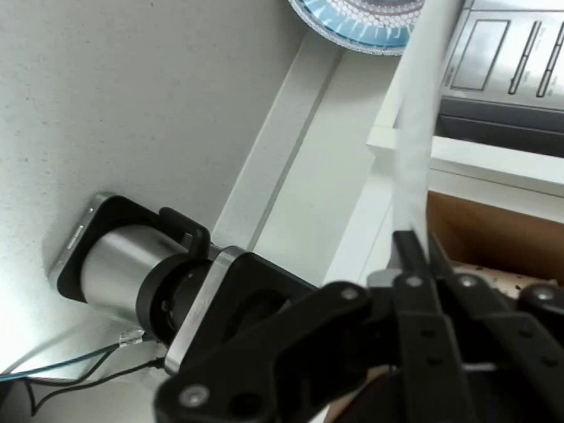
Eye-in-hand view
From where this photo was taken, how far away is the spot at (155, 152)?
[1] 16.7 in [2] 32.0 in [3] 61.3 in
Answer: [2] 32.0 in
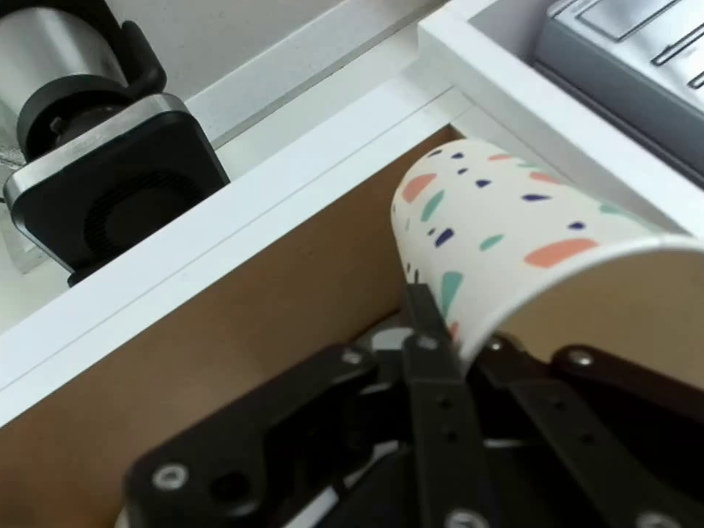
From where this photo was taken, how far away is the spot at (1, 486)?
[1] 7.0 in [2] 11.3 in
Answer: [2] 11.3 in
